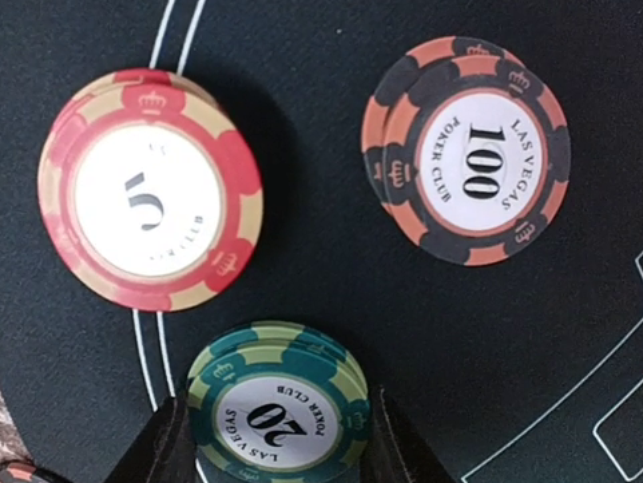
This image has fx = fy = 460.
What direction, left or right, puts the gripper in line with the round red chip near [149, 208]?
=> Easy: left.
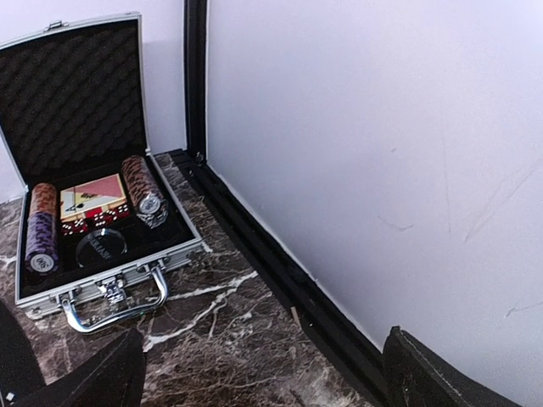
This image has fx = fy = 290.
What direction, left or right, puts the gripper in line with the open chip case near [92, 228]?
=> Easy: left.
